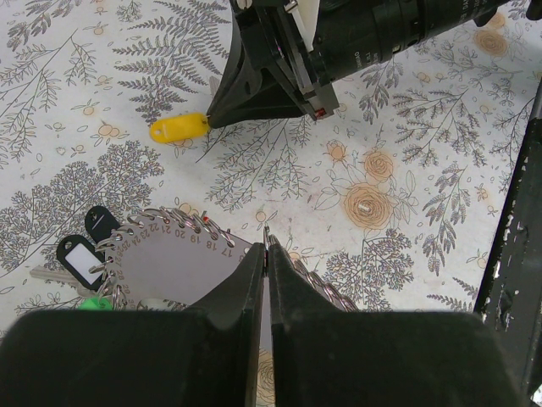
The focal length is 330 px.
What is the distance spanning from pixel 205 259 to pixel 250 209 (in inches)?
3.17

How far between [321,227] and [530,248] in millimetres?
180

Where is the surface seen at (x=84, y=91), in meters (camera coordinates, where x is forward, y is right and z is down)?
(0.276, -0.160, -0.099)

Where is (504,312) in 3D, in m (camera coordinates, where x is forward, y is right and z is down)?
(0.252, 0.179, 0.081)

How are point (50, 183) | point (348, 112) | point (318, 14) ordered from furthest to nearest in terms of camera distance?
1. point (348, 112)
2. point (50, 183)
3. point (318, 14)

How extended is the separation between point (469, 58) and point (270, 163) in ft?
0.836

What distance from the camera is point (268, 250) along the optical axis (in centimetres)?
13.7

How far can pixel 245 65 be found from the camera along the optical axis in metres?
0.197

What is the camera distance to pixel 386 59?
193 millimetres

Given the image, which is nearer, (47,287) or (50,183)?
(47,287)

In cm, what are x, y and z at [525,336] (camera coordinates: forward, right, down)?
(24.7, 19.1, 9.7)

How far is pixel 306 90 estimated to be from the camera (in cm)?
17.0

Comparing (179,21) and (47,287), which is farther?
(179,21)

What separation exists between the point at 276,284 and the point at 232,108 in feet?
0.564

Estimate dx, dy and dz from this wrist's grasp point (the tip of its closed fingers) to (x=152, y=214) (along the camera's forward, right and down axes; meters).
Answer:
(0.031, -0.062, -0.015)

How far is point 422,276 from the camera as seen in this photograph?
0.255 m

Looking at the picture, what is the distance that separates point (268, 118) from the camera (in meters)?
0.263

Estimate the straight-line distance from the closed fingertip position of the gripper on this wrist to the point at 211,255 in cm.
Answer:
4.6

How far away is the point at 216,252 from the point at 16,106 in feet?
0.729

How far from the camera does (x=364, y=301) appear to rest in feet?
0.796

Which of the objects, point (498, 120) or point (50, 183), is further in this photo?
point (498, 120)

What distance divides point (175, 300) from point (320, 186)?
14.1cm

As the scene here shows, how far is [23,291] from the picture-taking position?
217 mm

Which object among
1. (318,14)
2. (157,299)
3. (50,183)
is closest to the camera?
(318,14)

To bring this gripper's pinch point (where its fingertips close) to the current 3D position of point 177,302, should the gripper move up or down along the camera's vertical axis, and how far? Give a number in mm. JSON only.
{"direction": "down", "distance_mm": 45}

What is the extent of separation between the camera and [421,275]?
0.255 metres

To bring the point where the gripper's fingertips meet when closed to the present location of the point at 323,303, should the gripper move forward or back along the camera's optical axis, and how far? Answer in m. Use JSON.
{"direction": "back", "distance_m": 0.067}
